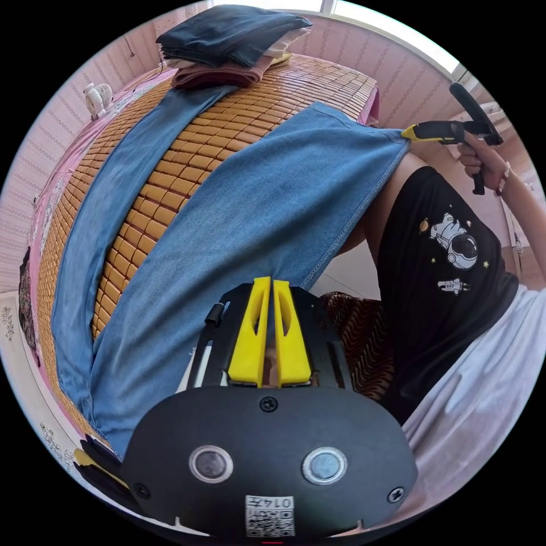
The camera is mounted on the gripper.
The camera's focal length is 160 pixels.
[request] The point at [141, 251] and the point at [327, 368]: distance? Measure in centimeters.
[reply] Around 32.7 centimeters.
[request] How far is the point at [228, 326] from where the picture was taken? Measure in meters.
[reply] Its depth is about 0.081 meters.
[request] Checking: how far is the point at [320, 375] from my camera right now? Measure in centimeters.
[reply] I'd estimate 6.1 centimeters.
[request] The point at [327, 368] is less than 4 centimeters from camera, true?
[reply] no
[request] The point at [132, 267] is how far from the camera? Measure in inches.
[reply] Estimated at 8.9 inches.
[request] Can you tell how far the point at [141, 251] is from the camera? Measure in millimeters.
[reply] 230 millimeters, roughly.
